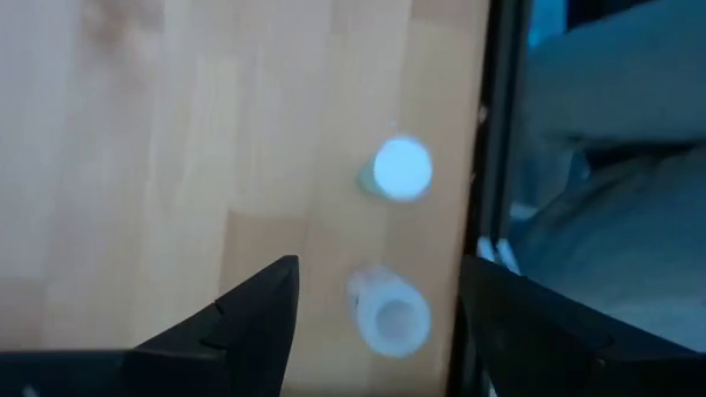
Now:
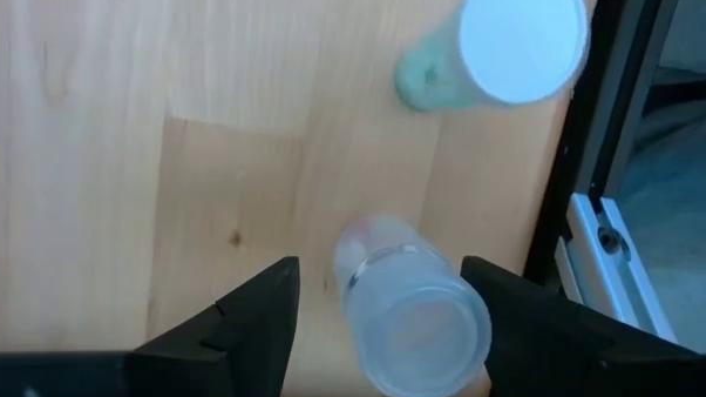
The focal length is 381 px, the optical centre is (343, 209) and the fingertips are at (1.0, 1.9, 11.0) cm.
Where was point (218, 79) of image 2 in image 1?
[257, 185]
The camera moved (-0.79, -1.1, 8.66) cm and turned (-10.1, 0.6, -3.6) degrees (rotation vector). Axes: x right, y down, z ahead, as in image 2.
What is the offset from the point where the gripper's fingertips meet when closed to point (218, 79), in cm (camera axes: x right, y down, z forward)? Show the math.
In image 1: (257, 185)
Lens distortion: small
Corrected for the turn = (257, 185) rotated by (10.1, -0.6, 3.6) degrees = (254, 110)
Disparity in x = 254 − 218 = 36 px
Pixels from centre = 254 − 343 = -89 px
Depth = (focal length × move right − pixels from centre × move ahead) ÷ disparity = (381 × (-0.79) − (-89) × 8.66) ÷ 36 = (-300.99 − (-770.74)) ÷ 36 = 469.75 ÷ 36 = 13.0 cm
Right of the camera = (x − centre x) × depth ÷ focal length = (218 − 343) × 13.0 ÷ 381 = -4.3 cm
Down from the camera = (y − centre y) × depth ÷ focal length = (79 − 209) × 13.0 ÷ 381 = -4.4 cm
Offset = (right, down, depth) − fingertips = (-4.3, -4.4, 13.0) − (1.0, 1.9, 11.0) = (-5.3, -6.3, 2.0) cm
Between the fingers? no
